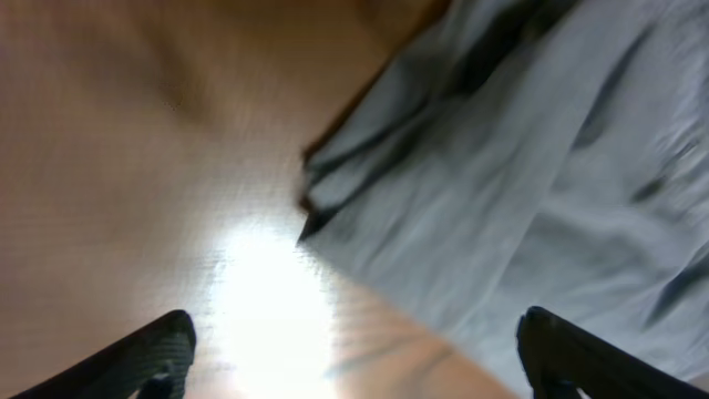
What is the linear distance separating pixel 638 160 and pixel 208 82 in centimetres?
25.7

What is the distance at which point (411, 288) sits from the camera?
0.210 meters

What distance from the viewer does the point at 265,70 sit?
6.02 inches

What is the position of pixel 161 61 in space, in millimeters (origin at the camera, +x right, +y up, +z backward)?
(-78, 55, -141)

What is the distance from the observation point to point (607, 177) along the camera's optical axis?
22.7 centimetres

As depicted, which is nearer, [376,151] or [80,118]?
[80,118]

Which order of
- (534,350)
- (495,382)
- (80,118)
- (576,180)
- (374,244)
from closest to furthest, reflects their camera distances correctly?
(534,350), (80,118), (374,244), (576,180), (495,382)

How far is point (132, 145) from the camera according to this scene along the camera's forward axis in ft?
0.485

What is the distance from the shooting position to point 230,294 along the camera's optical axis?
18.1 centimetres

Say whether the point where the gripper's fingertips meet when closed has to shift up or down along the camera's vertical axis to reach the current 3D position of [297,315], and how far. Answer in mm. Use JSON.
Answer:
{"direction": "down", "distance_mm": 29}

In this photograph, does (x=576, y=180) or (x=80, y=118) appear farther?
(x=576, y=180)

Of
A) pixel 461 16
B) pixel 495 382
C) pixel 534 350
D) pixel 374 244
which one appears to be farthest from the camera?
pixel 495 382

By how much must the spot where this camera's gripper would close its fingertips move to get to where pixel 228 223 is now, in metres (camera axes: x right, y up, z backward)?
(-0.059, 0.023, -0.074)

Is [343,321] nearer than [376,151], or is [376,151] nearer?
[376,151]

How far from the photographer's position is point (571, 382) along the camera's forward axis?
0.072 meters

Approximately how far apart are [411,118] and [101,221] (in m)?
0.148

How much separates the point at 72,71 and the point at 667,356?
0.427 meters

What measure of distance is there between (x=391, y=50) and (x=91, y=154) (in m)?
0.135

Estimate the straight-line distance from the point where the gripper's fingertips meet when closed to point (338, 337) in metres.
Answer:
0.123

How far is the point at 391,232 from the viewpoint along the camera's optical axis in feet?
0.641

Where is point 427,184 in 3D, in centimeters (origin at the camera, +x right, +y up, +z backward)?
(3.7, 0.8, -19.0)

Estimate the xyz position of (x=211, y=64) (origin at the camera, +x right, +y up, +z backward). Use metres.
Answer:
(-0.060, 0.055, -0.147)

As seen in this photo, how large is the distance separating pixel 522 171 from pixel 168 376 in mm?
191

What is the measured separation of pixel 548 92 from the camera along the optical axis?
19.3cm

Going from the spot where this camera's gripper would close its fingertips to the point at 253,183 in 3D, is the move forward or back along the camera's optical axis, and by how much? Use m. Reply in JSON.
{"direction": "forward", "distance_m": 0.071}

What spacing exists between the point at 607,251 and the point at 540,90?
0.132 meters

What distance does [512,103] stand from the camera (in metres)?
0.188
